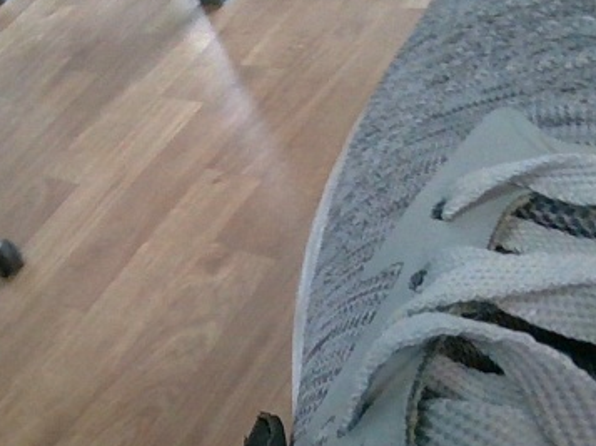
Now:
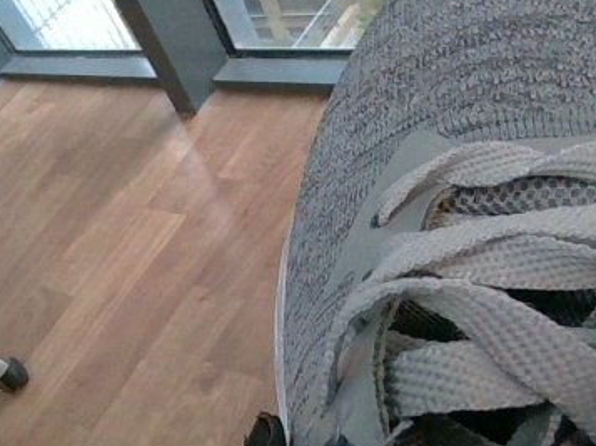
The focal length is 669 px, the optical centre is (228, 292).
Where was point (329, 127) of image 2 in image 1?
moved
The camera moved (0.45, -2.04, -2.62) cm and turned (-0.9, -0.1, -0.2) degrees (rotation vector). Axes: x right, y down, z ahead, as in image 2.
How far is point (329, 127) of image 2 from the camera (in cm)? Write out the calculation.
Match in image 1: it moved, so can't triangulate
Depth by eye ≈ 12.7 cm
